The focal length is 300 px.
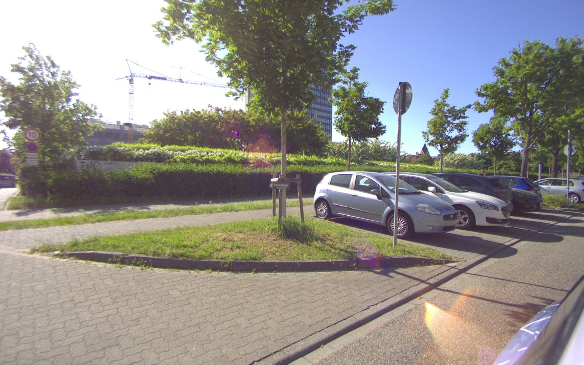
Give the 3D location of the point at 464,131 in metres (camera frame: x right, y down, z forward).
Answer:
(11.51, -2.95, 19.67)

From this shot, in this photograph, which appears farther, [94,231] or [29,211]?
[29,211]

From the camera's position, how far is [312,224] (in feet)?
23.3

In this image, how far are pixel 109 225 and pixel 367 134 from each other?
10603 mm

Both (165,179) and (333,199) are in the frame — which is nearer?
(333,199)

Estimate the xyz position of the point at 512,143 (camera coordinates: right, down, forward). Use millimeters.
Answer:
(19633, -2957, 26364)

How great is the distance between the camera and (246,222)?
292 inches

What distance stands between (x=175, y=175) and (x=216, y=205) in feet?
9.91

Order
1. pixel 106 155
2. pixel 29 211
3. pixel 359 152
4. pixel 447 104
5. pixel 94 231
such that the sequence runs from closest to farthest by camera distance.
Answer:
pixel 94 231 < pixel 29 211 < pixel 106 155 < pixel 447 104 < pixel 359 152

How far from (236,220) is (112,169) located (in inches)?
309

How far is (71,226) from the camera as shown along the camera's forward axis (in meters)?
6.55

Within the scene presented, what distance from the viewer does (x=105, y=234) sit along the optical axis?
5668mm

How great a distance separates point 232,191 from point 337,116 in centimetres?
611

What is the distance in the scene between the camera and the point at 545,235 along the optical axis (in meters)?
7.82

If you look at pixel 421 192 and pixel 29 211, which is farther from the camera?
pixel 29 211

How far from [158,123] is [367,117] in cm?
2380

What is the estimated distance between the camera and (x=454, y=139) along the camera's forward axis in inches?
790

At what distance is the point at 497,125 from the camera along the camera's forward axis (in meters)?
25.7

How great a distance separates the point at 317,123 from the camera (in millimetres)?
38868

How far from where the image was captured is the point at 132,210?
8478mm

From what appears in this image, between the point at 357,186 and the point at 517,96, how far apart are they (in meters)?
15.3

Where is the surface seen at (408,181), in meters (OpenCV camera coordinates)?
(3.33, 0.07, 8.31)

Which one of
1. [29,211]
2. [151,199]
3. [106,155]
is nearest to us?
[29,211]
